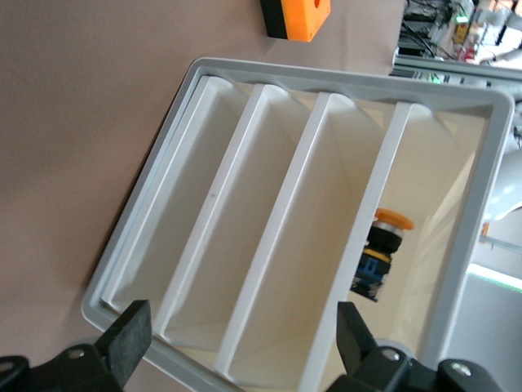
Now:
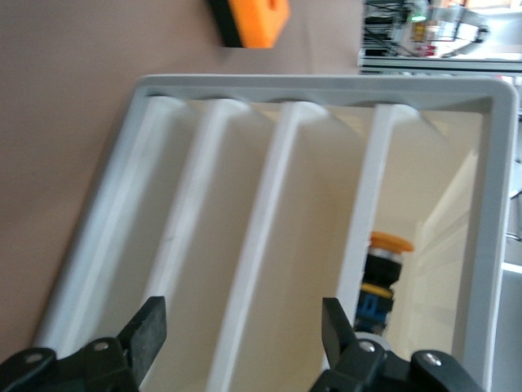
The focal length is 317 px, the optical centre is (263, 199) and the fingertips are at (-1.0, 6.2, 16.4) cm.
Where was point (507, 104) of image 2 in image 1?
[504, 112]
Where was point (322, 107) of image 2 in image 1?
[351, 100]
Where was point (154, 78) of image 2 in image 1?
[209, 61]
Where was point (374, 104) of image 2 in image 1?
[396, 101]
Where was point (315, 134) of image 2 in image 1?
[342, 123]
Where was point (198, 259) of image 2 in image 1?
[231, 217]
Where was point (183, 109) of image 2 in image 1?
[229, 89]
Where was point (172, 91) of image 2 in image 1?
[223, 73]
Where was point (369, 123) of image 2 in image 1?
[389, 118]
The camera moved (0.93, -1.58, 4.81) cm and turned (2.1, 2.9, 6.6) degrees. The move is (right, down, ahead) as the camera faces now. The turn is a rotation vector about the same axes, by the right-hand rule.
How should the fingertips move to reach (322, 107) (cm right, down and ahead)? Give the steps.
In image 1: (351, 100)
Lens distortion: small
With the camera's turn undone = (351, 100) rotated by (-2.1, -2.9, -6.6) degrees = (322, 105)
Disparity in y = 105 - 107 = -2 px, too small to triangulate
Depth by eye ~ 23.8 cm
Right of the camera = (x - centre x) * depth / focal length = (322 - 263) * 23.8 / 317 = 4.4 cm
Down from the camera = (y - centre y) * depth / focal length = (107 - 199) * 23.8 / 317 = -6.9 cm
Offset = (right, down, depth) - fingertips = (4.4, -6.9, 23.8) - (-1.0, 6.2, 16.4) = (5.4, -13.1, 7.4) cm
Would the fingertips close on that exact spot? no
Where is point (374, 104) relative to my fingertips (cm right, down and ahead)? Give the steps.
In image 1: (396, 101)
Lens distortion: small, but the parallax is too slight for a reliable depth
Depth by eye ~ 21.8 cm
Right of the camera = (x - centre x) * depth / focal length = (374 - 263) * 21.8 / 317 = 7.6 cm
Down from the camera = (y - centre y) * depth / focal length = (104 - 199) * 21.8 / 317 = -6.5 cm
Offset = (right, down, depth) - fingertips = (7.6, -6.5, 21.8) - (-1.0, 6.2, 16.4) = (8.6, -12.7, 5.4) cm
Would the fingertips close on that exact spot? no
